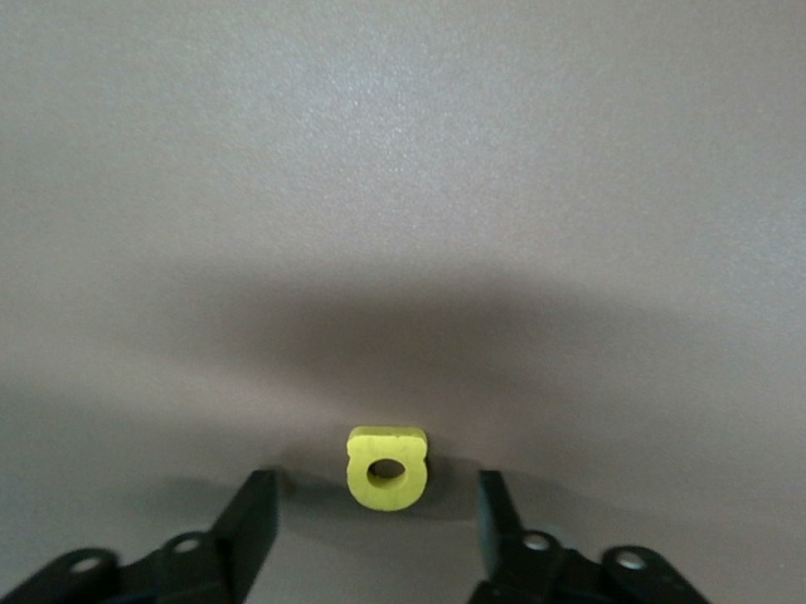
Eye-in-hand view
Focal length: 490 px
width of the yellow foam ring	1 in
